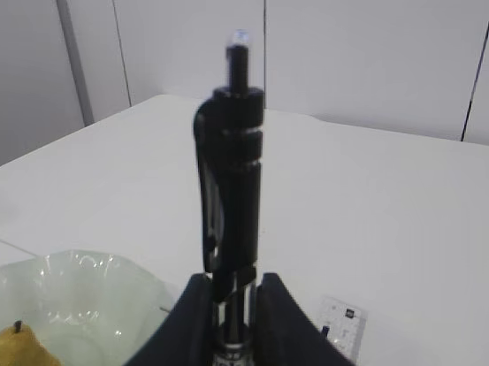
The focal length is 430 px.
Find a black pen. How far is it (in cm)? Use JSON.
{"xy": [229, 119], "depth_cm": 8.7}
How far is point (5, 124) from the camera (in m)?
1.045
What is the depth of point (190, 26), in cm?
95.0
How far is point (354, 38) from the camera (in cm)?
79.2
